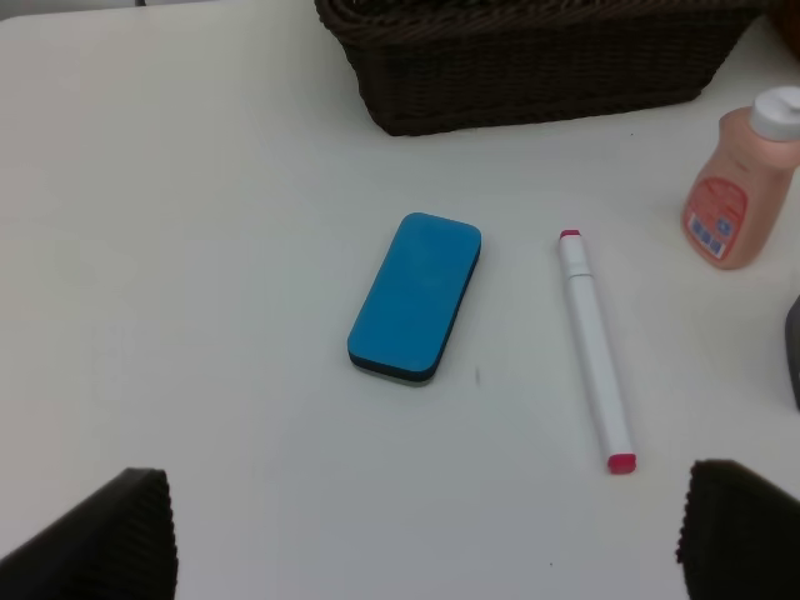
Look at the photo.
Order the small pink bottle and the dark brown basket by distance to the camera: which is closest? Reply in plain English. Closer: the small pink bottle
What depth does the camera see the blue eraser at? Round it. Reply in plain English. The camera is 41 centimeters from the blue eraser.
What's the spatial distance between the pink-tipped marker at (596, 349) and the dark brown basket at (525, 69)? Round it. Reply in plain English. About 18 centimeters apart.
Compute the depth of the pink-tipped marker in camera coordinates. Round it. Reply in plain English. Estimated at 40 centimeters.
